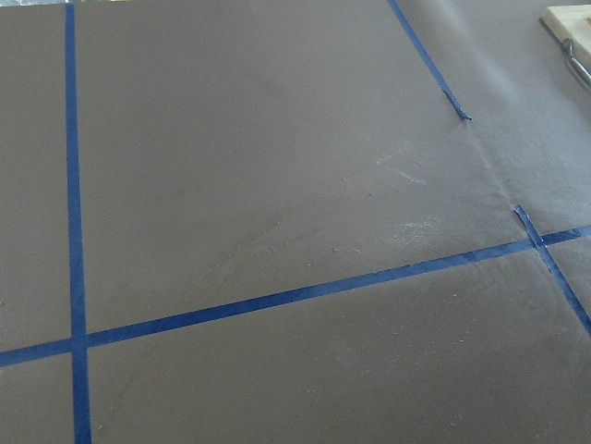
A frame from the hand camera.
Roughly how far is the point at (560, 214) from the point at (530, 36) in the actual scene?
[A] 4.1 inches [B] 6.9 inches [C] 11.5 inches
[C] 11.5 inches

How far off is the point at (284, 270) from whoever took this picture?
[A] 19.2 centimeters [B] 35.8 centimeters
[B] 35.8 centimeters

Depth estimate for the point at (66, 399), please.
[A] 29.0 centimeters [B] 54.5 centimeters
[A] 29.0 centimeters

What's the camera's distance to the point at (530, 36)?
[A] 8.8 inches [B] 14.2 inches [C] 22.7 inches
[C] 22.7 inches

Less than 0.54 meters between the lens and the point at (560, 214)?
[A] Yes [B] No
[A] Yes

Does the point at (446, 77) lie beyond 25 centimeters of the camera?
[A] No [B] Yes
[B] Yes

